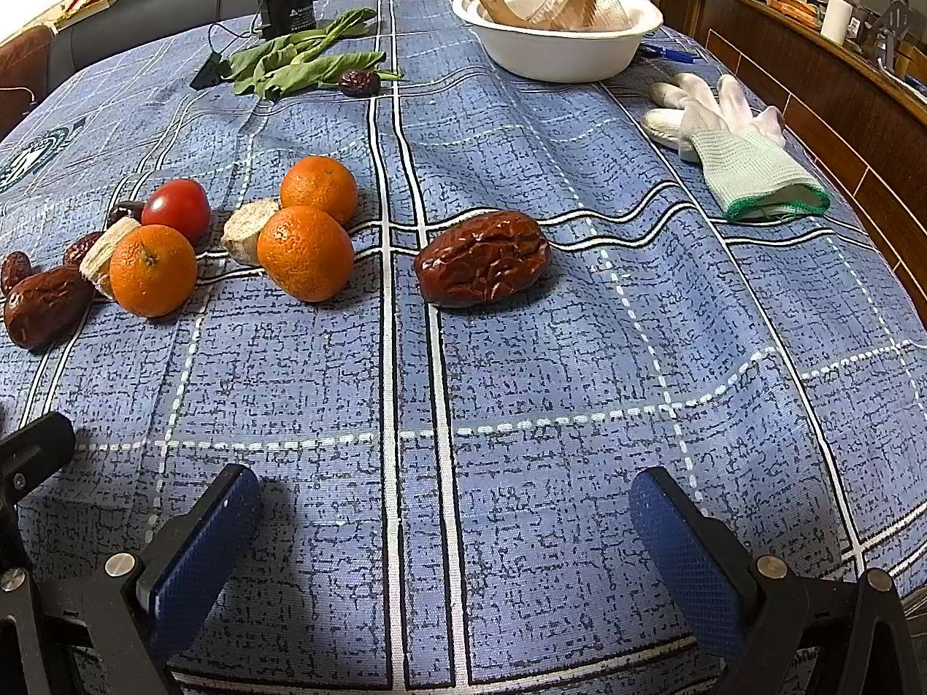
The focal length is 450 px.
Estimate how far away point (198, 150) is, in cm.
22.5
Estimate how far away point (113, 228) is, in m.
0.148
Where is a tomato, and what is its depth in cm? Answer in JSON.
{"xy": [180, 204], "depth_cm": 16.0}
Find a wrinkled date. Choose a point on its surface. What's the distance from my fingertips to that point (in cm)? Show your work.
Where the fingertips would meet: at (446, 464), depth ≈ 12.9 cm
Wrinkled date: at (488, 257), depth ≈ 13.7 cm
Forward = object depth - fingertip depth = 13.7 - 12.9 = 0.8 cm
Right of the fingertips ≈ 1.3 cm
Down from the fingertips ≈ -6.3 cm
Straight-line distance = sqrt(forward^2 + right^2 + down^2) = sqrt(0.8^2 + 1.3^2 + (-6.3)^2) = 6.5 cm
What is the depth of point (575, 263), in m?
0.163
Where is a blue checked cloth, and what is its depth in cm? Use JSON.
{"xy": [448, 602], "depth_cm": 9.5}
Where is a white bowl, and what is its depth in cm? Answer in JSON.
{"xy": [541, 56], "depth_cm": 24.0}
